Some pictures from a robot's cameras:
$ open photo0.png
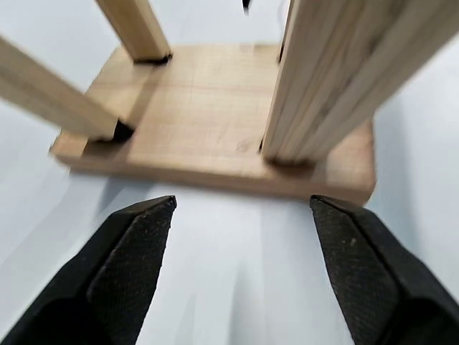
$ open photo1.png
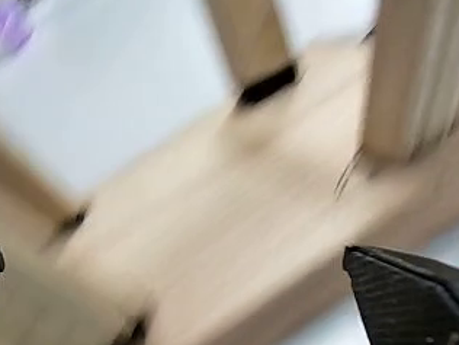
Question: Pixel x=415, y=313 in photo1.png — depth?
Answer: 77 mm

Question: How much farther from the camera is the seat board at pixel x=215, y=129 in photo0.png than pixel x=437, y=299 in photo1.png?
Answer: 96 mm

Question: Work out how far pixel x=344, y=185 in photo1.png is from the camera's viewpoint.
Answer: 183 mm

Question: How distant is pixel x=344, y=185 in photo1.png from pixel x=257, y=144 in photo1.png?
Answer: 62 mm

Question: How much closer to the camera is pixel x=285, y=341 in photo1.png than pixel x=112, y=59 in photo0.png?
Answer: 65 mm

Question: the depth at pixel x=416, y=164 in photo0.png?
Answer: 153 mm

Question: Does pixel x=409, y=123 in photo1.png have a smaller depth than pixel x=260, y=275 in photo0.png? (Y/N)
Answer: N

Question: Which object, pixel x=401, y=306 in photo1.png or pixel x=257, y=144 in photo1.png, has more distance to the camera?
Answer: Pixel x=257, y=144 in photo1.png

